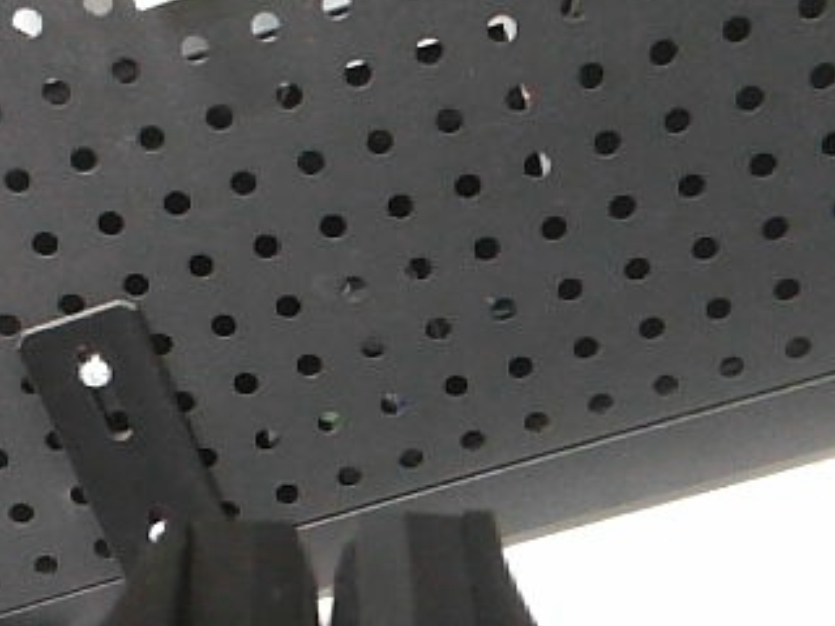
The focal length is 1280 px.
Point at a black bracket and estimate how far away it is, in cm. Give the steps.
Pixel: (103, 384)
Edge pixels: (69, 455), (175, 404)
Span in the image = sqrt((175 - 69)^2 + (455 - 404)^2) = 118 px
Physical span ≈ 2.8 cm
Depth = focal length * physical span / span in the image = 1280 * 2.8 / 118 = 30.4 cm
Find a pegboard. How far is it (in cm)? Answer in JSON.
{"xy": [601, 92], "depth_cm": 27.4}
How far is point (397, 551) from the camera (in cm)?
10.0
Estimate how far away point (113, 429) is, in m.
0.304
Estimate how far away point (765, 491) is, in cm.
31.2
